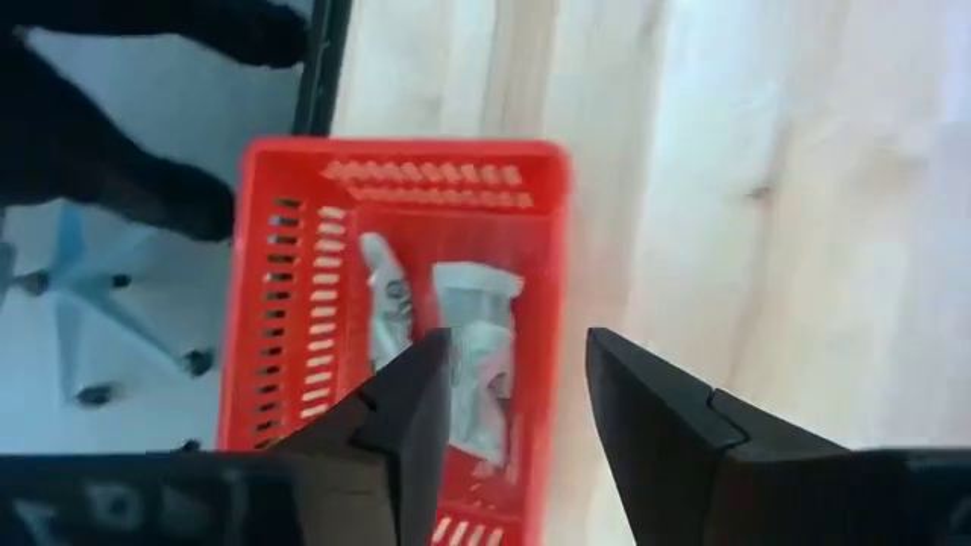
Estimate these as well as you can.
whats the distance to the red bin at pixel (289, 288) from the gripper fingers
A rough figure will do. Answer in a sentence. Measured from the fingertips, the red bin at pixel (289, 288) is 12 cm away.
